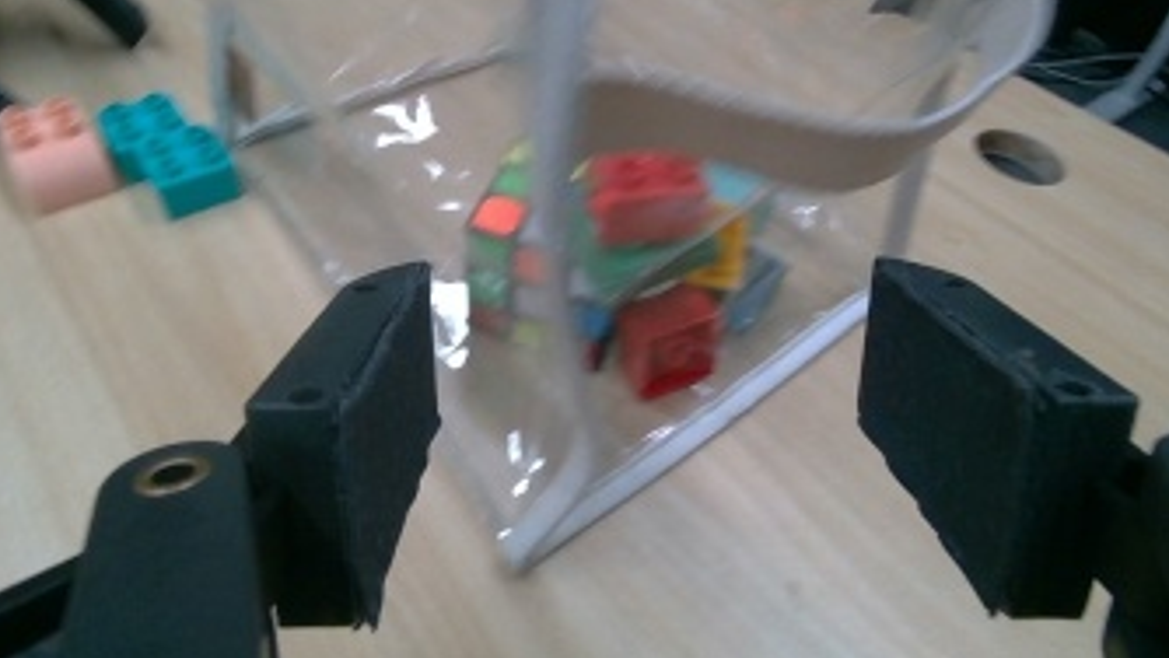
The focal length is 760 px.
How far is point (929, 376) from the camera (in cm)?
8.4
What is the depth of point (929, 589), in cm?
24.5
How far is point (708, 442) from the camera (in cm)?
27.3
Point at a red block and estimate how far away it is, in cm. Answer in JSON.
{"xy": [666, 320], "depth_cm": 26.7}
